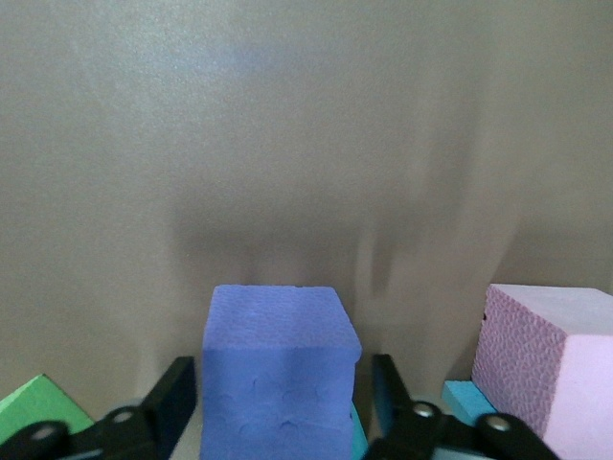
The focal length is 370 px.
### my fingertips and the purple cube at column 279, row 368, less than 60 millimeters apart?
Yep.

